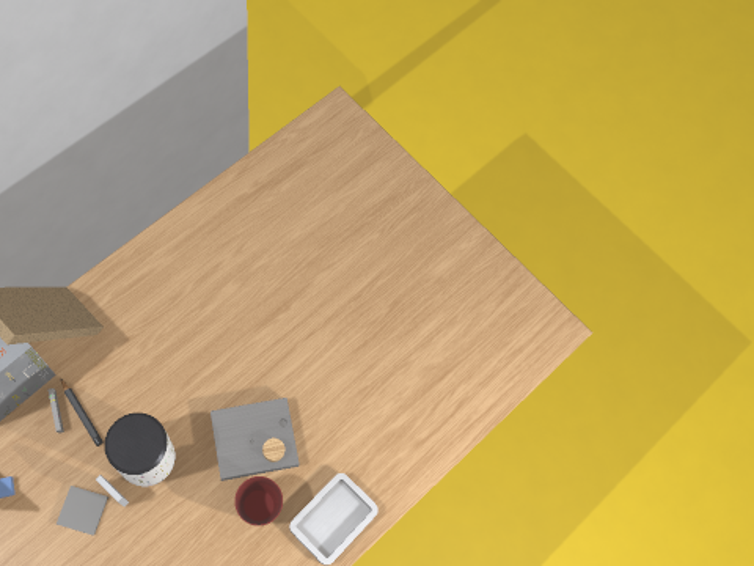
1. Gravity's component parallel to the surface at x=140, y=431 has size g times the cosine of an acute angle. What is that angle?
90°
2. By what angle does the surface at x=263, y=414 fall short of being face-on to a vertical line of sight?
0°
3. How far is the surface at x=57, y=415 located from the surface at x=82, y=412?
3.2 cm
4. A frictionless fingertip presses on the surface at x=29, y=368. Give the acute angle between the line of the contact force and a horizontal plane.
0°
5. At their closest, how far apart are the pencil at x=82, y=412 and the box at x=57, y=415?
1.0 cm
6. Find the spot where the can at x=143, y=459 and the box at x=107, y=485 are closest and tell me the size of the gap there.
1.7 cm
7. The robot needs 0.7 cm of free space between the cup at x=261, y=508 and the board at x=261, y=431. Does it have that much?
Yes
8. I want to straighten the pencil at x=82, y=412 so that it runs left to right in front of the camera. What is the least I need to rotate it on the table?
54°
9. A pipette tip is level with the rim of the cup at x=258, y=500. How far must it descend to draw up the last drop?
5.3 cm
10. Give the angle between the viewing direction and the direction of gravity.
22°
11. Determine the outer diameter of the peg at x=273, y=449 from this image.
2.9 cm
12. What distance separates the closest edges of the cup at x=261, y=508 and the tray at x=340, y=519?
2.2 cm
